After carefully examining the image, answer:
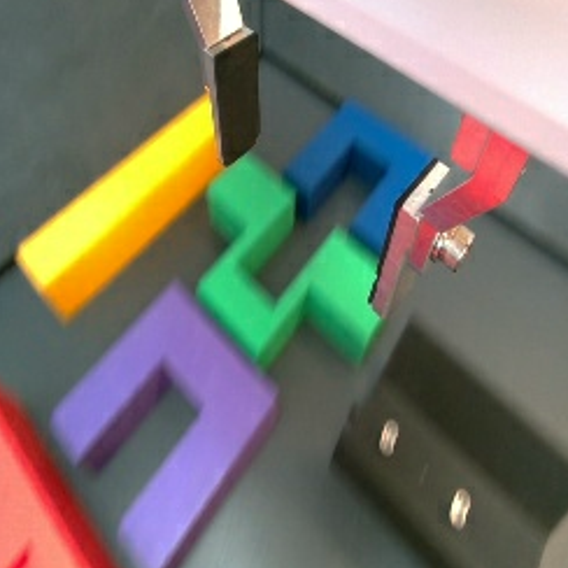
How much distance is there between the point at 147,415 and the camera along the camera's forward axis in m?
0.25

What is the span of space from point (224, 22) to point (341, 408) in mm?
193

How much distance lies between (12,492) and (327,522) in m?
0.17

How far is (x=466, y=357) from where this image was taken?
27.4 cm

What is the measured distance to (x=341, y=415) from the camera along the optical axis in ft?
0.83

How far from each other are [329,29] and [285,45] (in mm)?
56

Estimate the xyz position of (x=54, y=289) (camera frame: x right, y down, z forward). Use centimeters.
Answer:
(-16.6, 0.3, 26.0)

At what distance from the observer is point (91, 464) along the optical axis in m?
0.22

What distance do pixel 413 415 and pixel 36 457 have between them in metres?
0.23

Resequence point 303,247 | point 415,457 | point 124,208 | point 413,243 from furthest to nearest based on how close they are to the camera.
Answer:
1. point 303,247
2. point 124,208
3. point 415,457
4. point 413,243

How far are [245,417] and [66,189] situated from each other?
23.1cm

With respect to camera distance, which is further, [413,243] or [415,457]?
[415,457]

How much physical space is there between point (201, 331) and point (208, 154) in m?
0.14

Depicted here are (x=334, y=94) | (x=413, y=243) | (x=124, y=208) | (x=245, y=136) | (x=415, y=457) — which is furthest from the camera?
(x=334, y=94)

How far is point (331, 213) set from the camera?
333mm

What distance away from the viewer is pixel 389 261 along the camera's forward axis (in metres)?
0.13

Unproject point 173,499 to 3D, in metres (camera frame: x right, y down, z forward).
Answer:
(-0.062, 0.090, 0.202)

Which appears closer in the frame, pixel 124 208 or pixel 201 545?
pixel 201 545

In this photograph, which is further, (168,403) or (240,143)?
(168,403)

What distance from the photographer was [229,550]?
21.8 centimetres

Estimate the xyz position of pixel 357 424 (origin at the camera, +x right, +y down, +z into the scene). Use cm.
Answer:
(4.9, 7.1, 24.6)

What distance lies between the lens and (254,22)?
426mm

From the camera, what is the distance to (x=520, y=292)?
0.984ft
